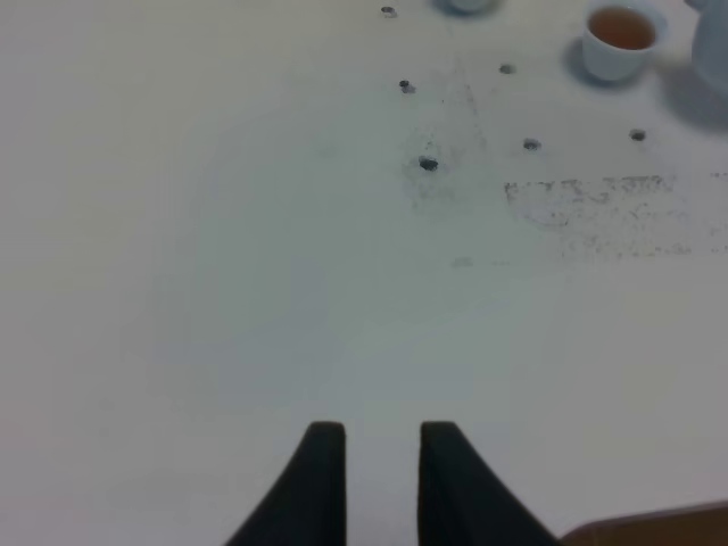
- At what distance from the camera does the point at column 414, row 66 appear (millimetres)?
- Its depth is about 470 millimetres.
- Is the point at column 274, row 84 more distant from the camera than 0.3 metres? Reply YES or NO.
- YES
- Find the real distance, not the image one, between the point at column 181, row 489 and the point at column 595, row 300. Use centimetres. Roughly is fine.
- That's roughly 24 centimetres.
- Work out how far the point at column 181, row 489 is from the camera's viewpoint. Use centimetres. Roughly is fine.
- It's about 32 centimetres away.
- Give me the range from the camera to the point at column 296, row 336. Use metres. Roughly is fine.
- 0.36 metres from the camera.
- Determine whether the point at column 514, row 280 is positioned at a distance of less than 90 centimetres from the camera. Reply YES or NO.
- YES
